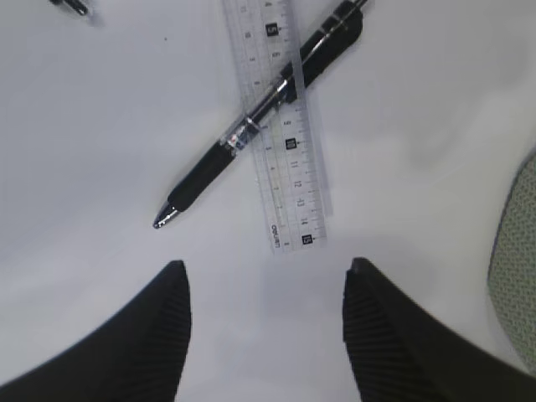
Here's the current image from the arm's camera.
Depth-wise, along the approach, the pen at pixel (339,31) lies in front of the fingers by 93 mm.
Depth-wise, along the approach, the ruler lies in front of the fingers by 95 mm.
Measured against the claw, the pen at pixel (339,31) lies right.
Aligning the fingers with the ruler, as seen in the wrist camera, takes a vertical move of 62 mm up.
The tool-frame vertical offset from the gripper line to the pen at pixel (339,31) comes out to 60 mm up.
